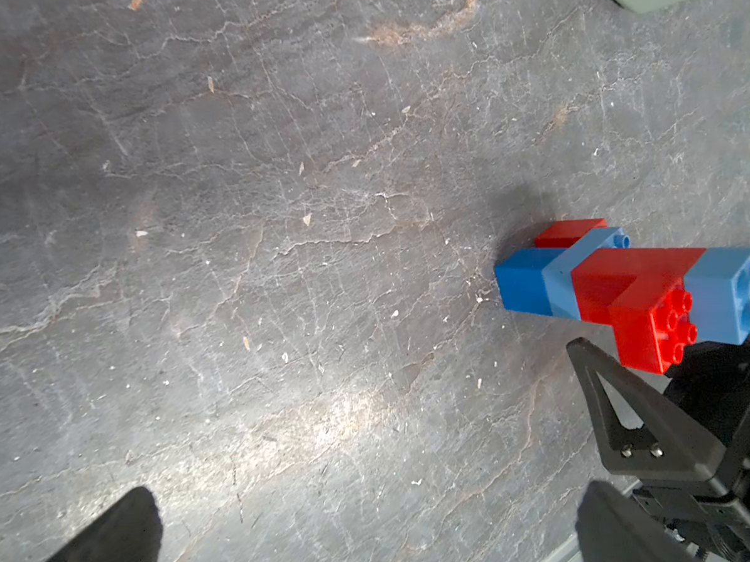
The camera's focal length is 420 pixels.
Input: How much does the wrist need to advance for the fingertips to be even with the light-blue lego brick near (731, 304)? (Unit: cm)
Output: About 10.5 centimetres.
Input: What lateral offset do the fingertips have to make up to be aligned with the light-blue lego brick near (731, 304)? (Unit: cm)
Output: For the light-blue lego brick near (731, 304): 16.9 centimetres right.
